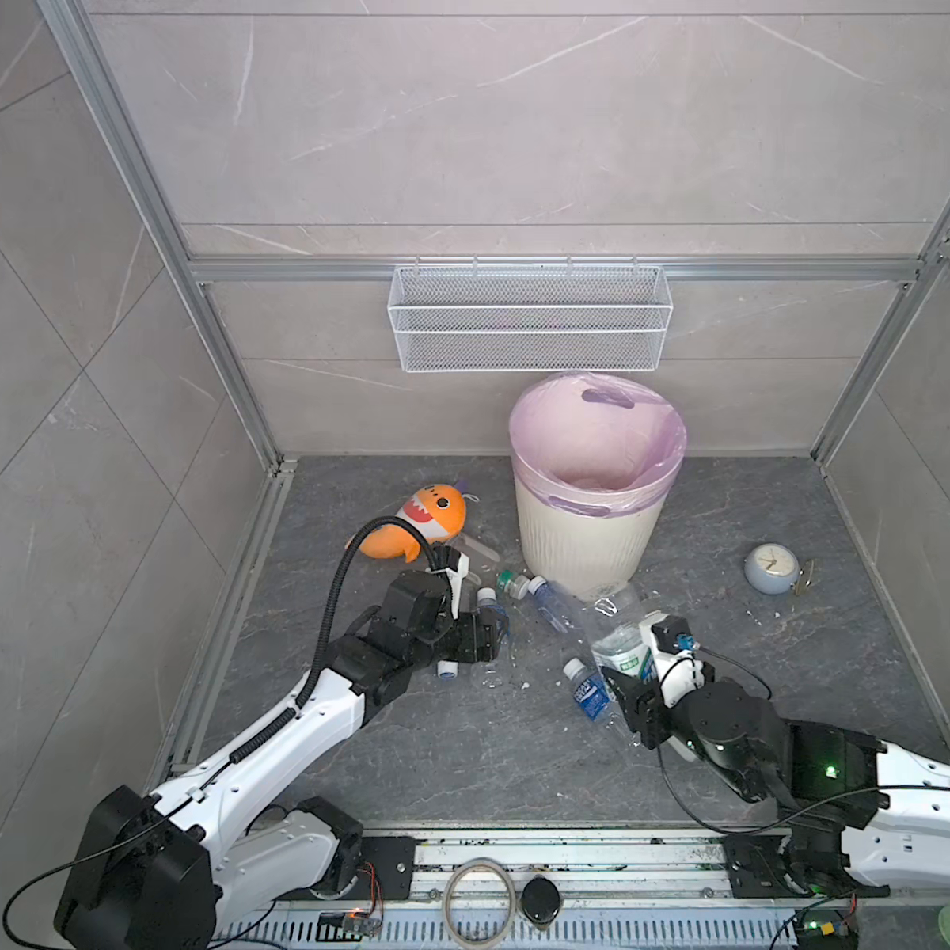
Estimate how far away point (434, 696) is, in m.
0.901
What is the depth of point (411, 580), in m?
0.631
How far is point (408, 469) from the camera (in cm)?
121.0
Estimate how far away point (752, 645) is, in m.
0.960
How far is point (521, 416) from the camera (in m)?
0.891
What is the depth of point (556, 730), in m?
0.867
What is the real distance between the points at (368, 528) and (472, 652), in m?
0.212
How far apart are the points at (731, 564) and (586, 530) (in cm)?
34.3
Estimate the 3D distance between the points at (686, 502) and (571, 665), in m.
0.449
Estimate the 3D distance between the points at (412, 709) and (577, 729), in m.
0.254
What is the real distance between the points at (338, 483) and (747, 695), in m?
0.910
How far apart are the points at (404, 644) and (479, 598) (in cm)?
35.1
